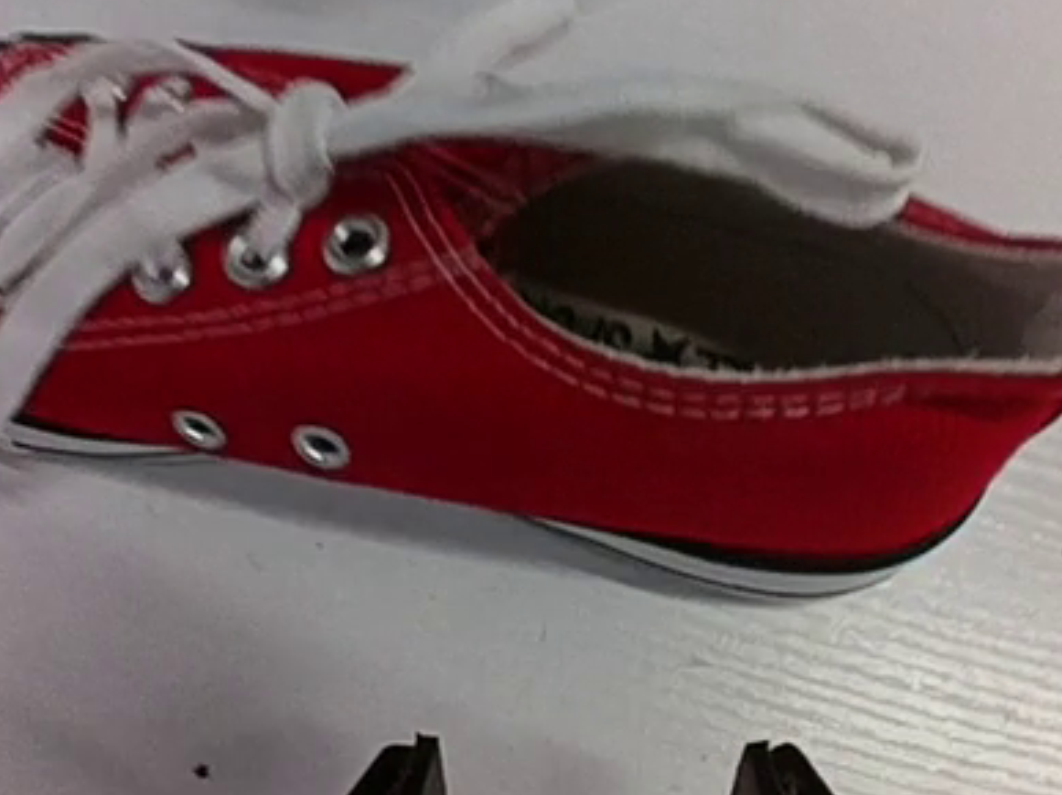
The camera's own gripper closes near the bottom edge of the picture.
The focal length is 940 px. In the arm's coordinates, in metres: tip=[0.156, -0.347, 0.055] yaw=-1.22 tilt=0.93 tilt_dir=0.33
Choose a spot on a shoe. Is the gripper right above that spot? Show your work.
Shoe: pixel (657, 316)
Spot straight below the gripper: (597, 773)
Gap right in the picture ≈ 0.009 m
Gap up in the picture ≈ 0.065 m
Picture right, in the arm's axes = (cos(yaw), sin(yaw)) = (cos(-1.22), sin(-1.22)) = (0.344, -0.939)
Picture up, in the arm's axes = (-sin(yaw), cos(yaw)) = (0.939, 0.344)
Move = gap right × picture right + gap up × picture up = 0.009 × (0.344, -0.939) + 0.065 × (0.939, 0.344) = (0.064, 0.014) m
Goal = tip + move = (0.156, -0.347) + (0.064, 0.014) = (0.220, -0.333) m
Distance to move = √(0.064² + 0.014²) = 0.066 m
Lined up (within 0.02 m)? 0.066 ≥ 0.02, so no
